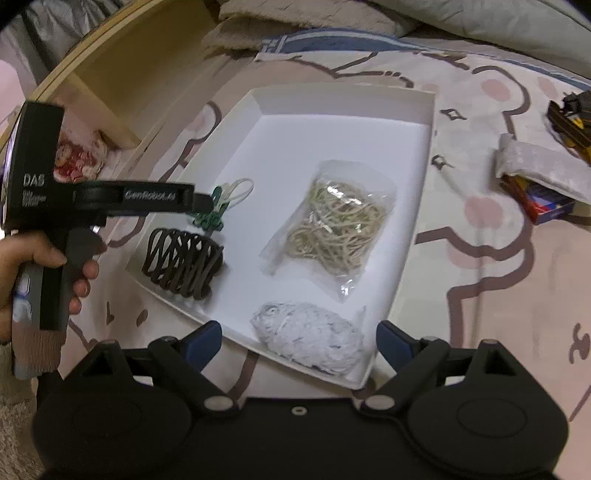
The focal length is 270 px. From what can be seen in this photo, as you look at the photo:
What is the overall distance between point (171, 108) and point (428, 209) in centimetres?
58.8

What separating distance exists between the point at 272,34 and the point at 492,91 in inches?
19.21

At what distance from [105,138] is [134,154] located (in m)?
0.14

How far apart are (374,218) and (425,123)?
0.536ft

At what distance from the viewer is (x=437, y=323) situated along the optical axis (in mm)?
193

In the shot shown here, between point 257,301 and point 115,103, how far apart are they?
30.31 inches

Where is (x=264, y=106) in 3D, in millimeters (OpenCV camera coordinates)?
(-57, -234, 379)

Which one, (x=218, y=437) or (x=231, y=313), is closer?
(x=218, y=437)

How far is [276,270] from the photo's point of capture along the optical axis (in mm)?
263

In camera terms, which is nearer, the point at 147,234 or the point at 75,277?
the point at 75,277

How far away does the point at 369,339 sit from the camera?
0.676 feet

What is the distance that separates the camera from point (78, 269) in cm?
15.4

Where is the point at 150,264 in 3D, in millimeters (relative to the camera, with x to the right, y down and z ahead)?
(-157, 7, 256)

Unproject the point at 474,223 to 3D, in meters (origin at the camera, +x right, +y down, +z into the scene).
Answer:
(0.158, -0.031, 0.216)

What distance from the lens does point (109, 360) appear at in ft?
0.22

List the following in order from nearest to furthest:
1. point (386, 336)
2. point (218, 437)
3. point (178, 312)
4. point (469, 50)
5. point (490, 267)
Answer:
point (218, 437), point (386, 336), point (490, 267), point (178, 312), point (469, 50)

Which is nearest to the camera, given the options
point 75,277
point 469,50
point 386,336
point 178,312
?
point 386,336

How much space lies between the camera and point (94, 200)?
128 mm

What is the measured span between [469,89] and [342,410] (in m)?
0.42

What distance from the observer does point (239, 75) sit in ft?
1.47

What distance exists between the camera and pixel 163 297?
23.8 centimetres

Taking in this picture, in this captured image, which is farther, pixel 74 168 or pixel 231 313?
pixel 74 168

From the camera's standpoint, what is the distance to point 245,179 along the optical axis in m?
0.34
